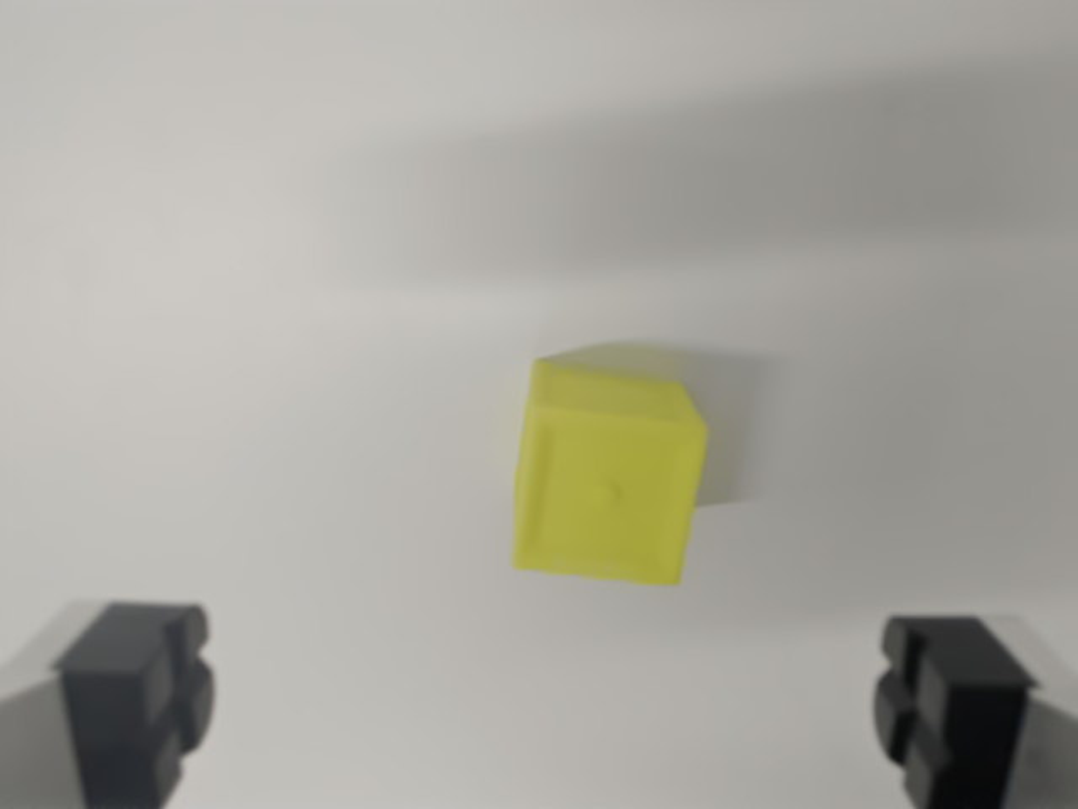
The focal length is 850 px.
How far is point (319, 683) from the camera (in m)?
0.339
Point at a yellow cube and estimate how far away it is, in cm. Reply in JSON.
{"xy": [615, 442], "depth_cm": 25.7}
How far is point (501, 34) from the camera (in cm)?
27.1
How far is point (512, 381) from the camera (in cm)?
30.4
